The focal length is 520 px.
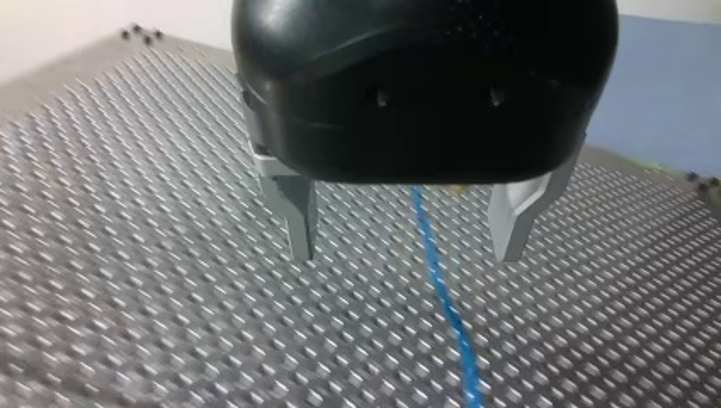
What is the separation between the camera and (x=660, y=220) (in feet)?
1.835

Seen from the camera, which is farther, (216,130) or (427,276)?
(216,130)

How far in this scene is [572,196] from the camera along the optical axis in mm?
564

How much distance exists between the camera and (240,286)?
35.0 centimetres

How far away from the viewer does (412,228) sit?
0.447 meters

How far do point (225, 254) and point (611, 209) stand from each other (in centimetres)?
40.9

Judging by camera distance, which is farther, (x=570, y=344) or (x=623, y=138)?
(x=623, y=138)

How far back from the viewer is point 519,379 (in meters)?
0.334

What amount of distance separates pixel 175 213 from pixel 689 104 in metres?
0.897

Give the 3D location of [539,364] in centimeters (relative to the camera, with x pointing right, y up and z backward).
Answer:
(11.7, -9.7, -34.9)

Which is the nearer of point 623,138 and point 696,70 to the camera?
point 623,138

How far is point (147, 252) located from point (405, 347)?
18.7 centimetres

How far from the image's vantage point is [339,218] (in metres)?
0.437

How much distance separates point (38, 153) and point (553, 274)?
1.430ft

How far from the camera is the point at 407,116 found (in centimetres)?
8.3

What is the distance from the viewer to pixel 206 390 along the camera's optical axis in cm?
28.0

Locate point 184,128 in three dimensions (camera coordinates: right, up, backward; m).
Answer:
(-0.177, 0.089, -0.505)
